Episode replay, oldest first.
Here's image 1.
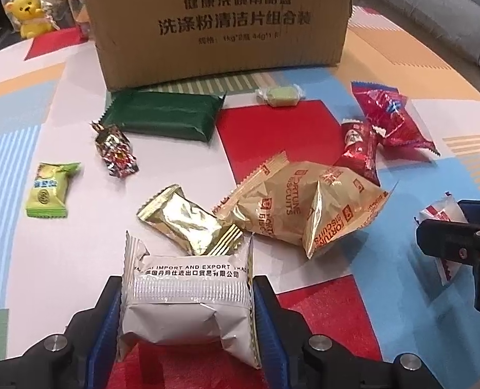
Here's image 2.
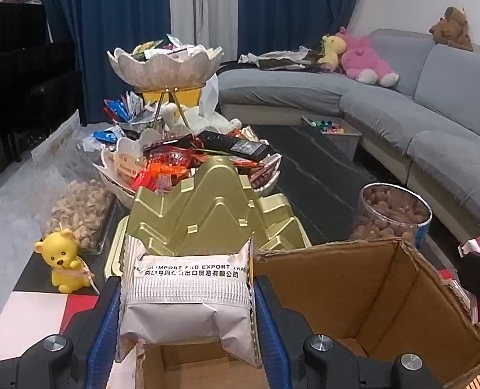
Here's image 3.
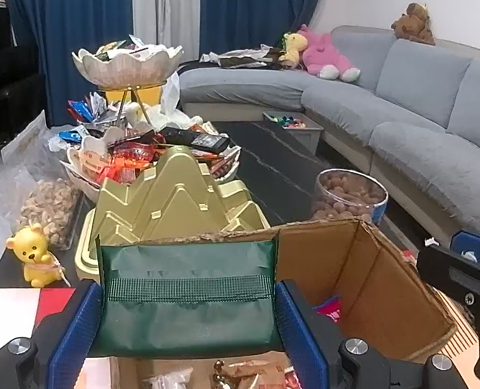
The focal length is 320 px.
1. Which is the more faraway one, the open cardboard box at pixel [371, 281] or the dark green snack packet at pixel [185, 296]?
the open cardboard box
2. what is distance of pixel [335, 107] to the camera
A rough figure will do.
155 cm
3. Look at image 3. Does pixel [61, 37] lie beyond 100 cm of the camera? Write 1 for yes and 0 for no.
1
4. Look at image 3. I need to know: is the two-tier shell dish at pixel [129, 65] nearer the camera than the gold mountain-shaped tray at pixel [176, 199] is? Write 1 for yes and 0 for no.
0
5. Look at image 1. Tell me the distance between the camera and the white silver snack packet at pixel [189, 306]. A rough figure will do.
9 cm
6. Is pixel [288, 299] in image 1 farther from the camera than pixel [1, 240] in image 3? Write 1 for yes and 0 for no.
0
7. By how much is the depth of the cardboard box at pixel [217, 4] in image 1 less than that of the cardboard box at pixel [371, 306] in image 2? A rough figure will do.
9 cm
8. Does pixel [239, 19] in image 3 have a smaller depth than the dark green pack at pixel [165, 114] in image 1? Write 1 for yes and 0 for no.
0
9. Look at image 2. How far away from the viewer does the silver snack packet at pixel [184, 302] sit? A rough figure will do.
10 cm
